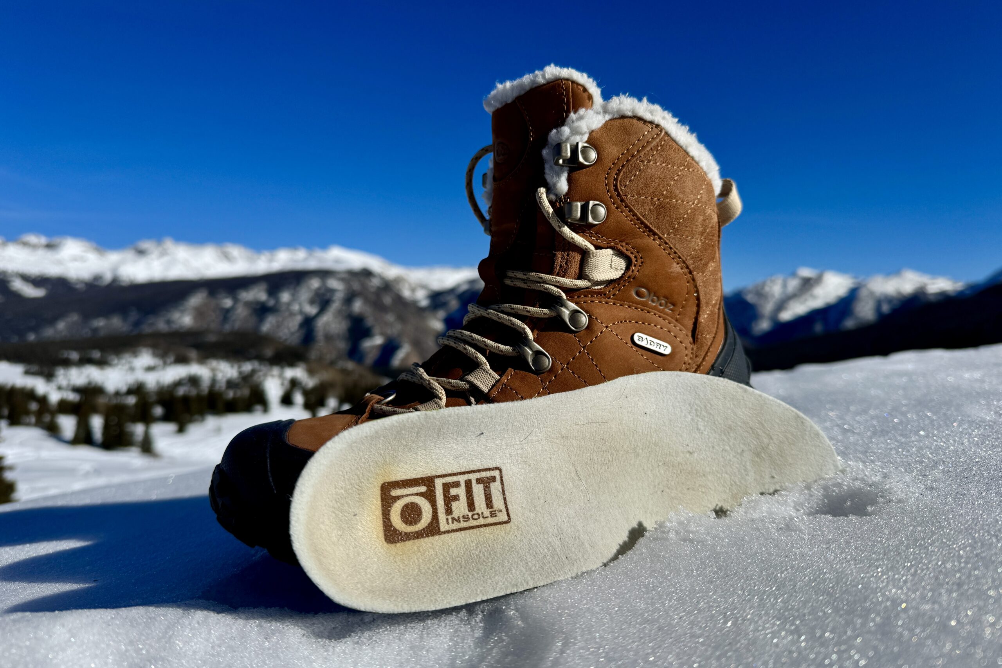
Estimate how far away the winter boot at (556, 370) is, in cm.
31.9
